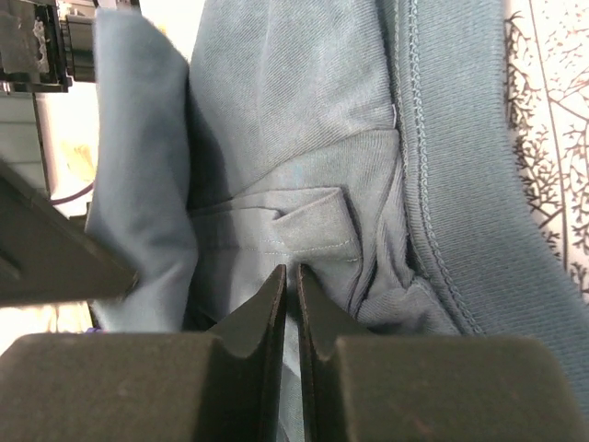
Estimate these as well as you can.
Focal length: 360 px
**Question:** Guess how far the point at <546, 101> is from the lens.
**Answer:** Around 73 mm

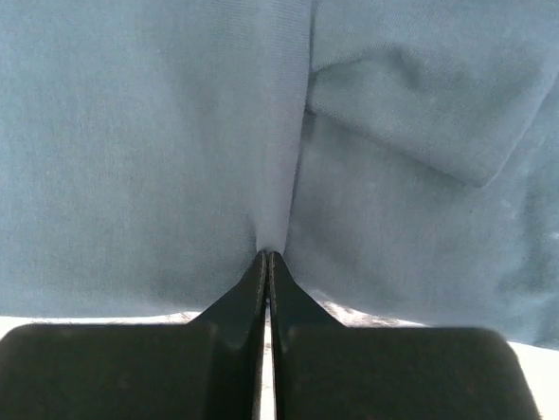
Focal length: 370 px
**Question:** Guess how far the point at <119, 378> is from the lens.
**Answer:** Around 31 mm

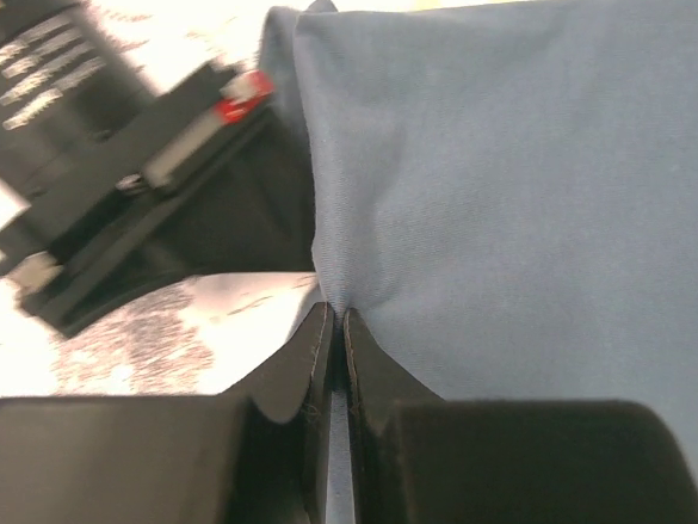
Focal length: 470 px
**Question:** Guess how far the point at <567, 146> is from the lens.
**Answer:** Around 169 mm

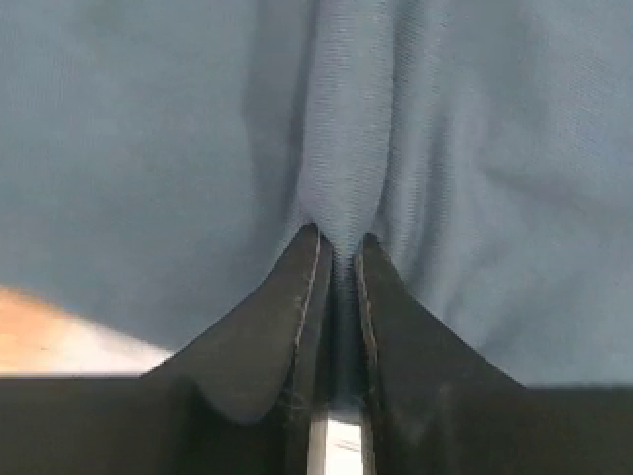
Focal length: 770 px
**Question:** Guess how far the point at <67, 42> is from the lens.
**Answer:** Around 156 mm

